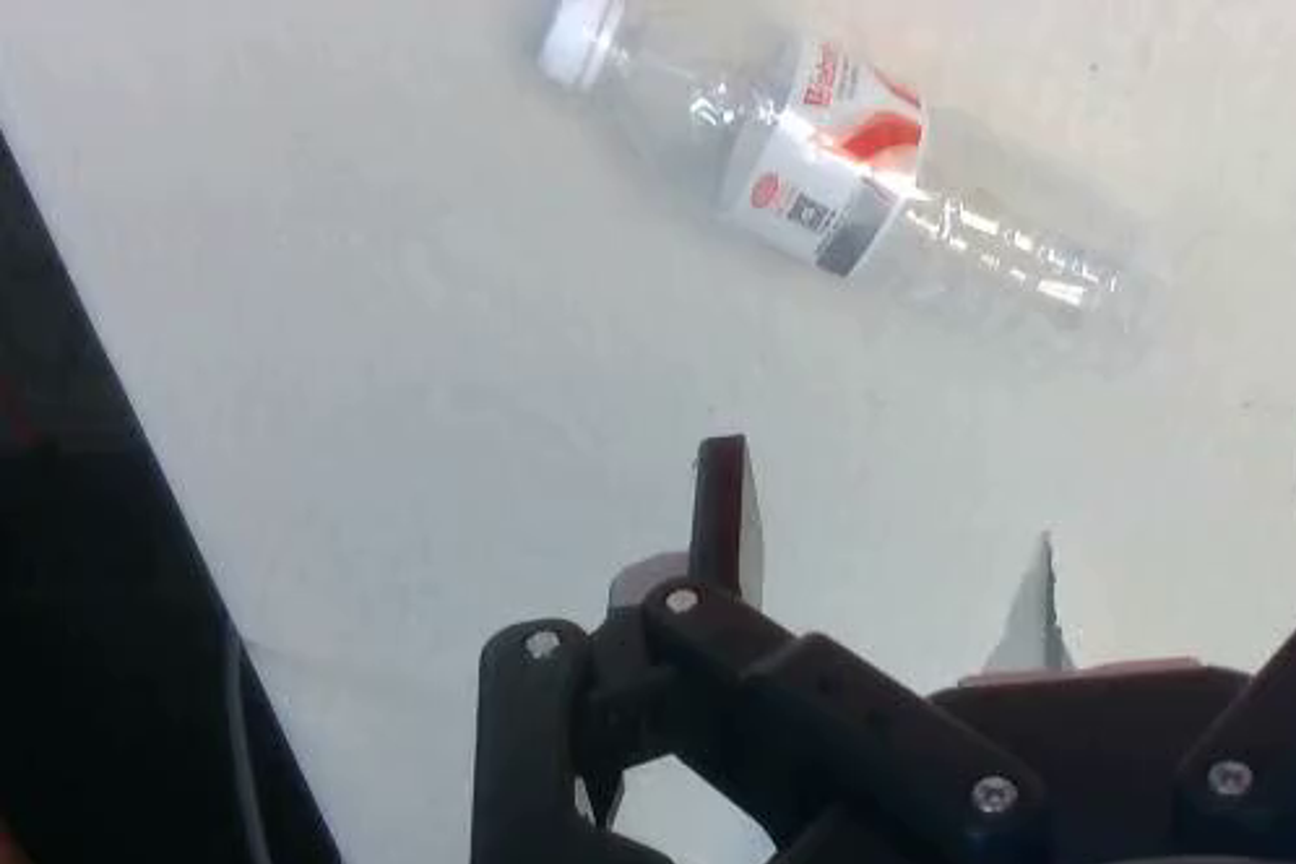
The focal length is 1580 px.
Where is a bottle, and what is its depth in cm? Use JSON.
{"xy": [800, 144], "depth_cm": 50.0}
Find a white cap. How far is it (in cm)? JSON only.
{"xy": [586, 40], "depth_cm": 54.1}
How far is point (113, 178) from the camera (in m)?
0.578
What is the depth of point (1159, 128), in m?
0.561
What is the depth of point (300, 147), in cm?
56.9
